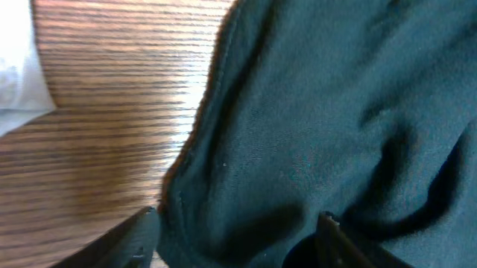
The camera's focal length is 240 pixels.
- the cloth seen at (x=25, y=99) left/right of gripper: left
- the dark fabric seen at (x=337, y=129) in-plane fingertip correction: 53 mm right, 18 mm up
- forward distance from fingertips along the gripper's pointing direction to the dark fabric seen at (x=337, y=129): 46 mm
- wrist image vertical delta from the tool axis to the cloth seen at (x=25, y=99): 45 mm up
